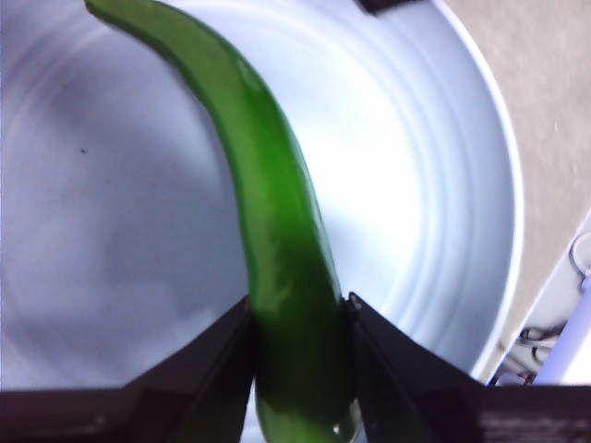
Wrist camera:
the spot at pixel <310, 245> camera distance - 12.1 centimeters
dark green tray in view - NO
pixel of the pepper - <278, 232>
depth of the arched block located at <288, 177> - Not in view
